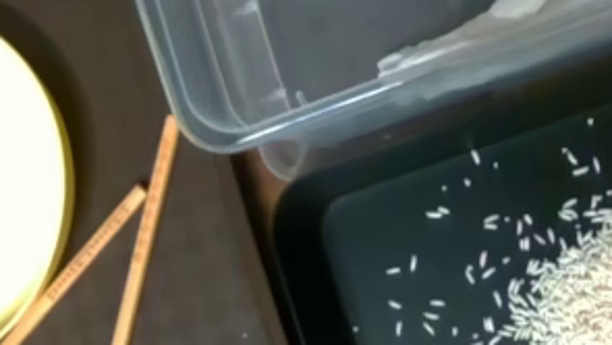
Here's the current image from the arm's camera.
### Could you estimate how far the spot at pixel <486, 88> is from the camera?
0.292m

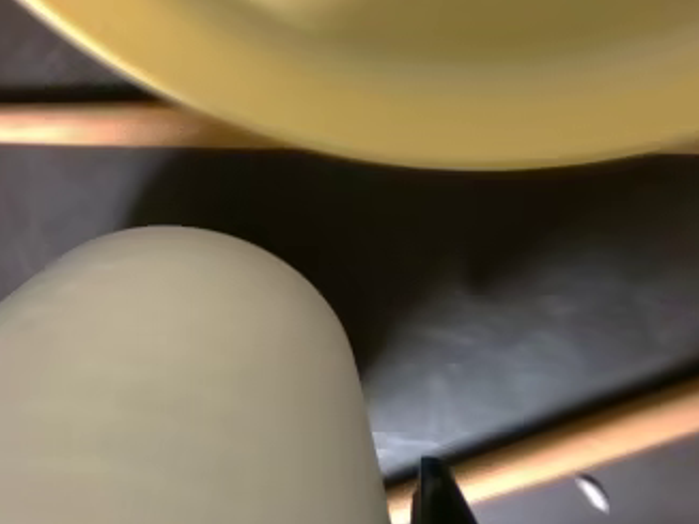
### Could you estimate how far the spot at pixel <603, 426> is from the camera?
0.118m

